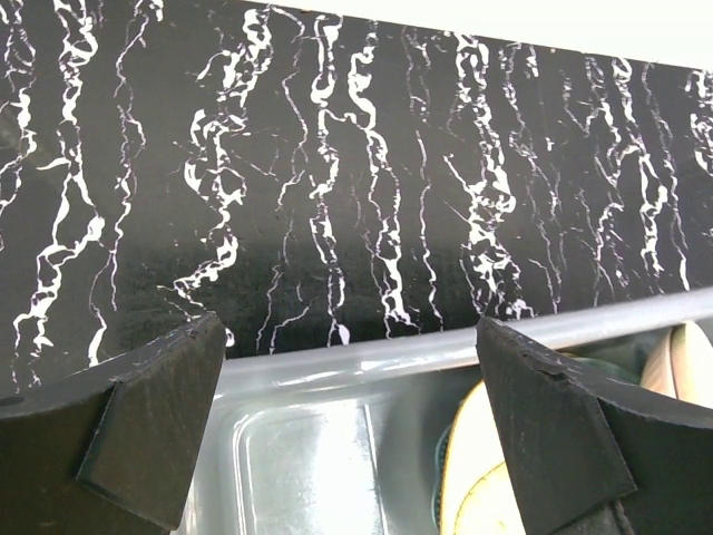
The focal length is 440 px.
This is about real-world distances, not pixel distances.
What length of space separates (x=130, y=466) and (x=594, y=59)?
64.1cm

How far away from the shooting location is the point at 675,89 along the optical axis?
56.2cm

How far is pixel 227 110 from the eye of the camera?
40.3 centimetres

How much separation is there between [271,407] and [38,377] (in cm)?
17.4

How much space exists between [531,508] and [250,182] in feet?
1.15

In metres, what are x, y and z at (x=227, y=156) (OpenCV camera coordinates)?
(-0.119, -0.104, 0.394)

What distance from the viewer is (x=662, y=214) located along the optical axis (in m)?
0.51

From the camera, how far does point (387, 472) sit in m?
0.37

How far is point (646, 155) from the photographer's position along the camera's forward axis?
52.3 centimetres

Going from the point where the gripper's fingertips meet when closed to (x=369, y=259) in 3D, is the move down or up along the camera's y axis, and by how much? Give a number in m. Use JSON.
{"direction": "up", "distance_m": 0.031}

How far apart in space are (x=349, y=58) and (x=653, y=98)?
399 millimetres

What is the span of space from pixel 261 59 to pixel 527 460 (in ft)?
1.41

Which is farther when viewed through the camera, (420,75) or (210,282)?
(420,75)

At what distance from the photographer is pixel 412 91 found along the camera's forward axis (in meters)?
0.46

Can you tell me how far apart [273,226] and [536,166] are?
0.30 meters

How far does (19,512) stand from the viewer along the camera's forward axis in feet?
0.20

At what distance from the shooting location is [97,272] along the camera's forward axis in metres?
0.35

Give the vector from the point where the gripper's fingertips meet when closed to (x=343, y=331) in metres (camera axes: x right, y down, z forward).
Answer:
(-0.011, 0.034, 0.236)

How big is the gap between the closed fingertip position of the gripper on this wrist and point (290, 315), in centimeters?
23.6

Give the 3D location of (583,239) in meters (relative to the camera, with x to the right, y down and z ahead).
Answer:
(0.247, -0.035, 0.473)

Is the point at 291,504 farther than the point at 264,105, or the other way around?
the point at 264,105

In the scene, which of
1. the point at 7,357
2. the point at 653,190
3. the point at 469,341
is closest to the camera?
the point at 469,341

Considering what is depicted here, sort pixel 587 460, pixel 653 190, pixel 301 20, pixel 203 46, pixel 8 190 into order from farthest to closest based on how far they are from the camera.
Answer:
1. pixel 653 190
2. pixel 301 20
3. pixel 203 46
4. pixel 8 190
5. pixel 587 460

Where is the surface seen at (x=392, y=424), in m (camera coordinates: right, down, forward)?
(0.030, 0.132, 0.376)

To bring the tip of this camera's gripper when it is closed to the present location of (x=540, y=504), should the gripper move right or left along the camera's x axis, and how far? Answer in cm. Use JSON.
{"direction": "right", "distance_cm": 4.5}

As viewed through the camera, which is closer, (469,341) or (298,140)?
(469,341)

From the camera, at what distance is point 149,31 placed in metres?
0.40
